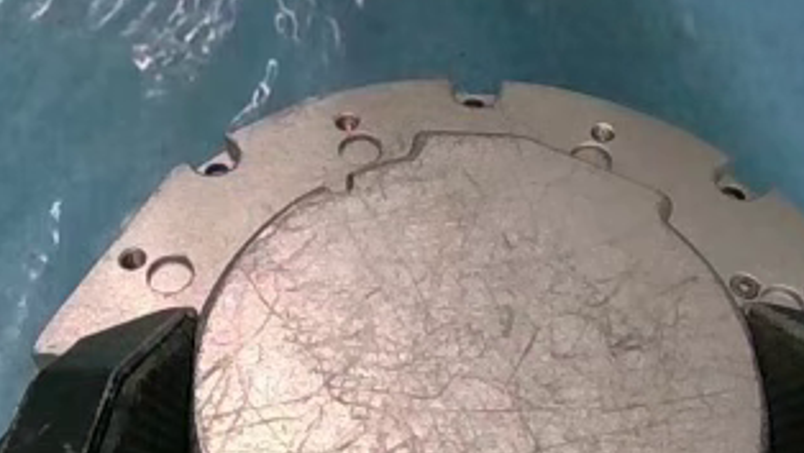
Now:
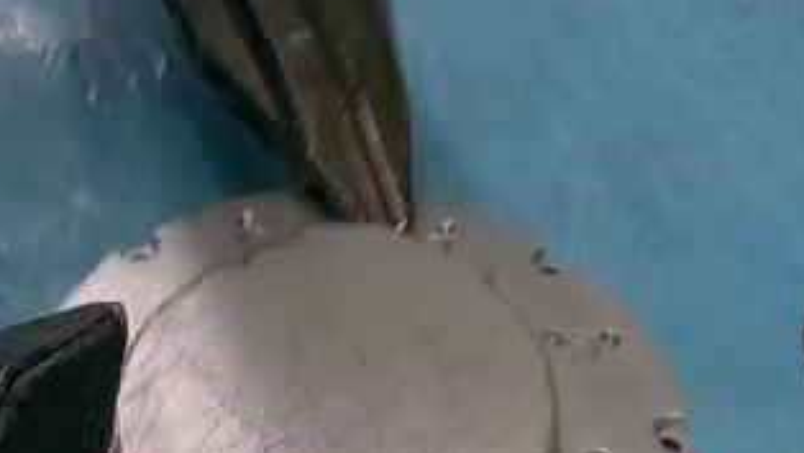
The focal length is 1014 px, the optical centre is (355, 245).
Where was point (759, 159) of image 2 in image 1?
out of view
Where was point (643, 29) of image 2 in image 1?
out of view
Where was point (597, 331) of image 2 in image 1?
moved
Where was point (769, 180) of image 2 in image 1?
out of view
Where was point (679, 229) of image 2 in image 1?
out of view
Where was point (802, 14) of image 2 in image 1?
out of view
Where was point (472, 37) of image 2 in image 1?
out of view
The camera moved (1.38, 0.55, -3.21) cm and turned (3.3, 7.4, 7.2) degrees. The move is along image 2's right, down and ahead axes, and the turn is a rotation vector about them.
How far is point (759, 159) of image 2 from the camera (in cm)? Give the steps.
Same point in image 1: out of view, so can't triangulate
Depth ≈ 20.8 cm
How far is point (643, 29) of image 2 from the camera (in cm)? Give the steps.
Same point in image 1: out of view, so can't triangulate
Depth ≈ 23.1 cm
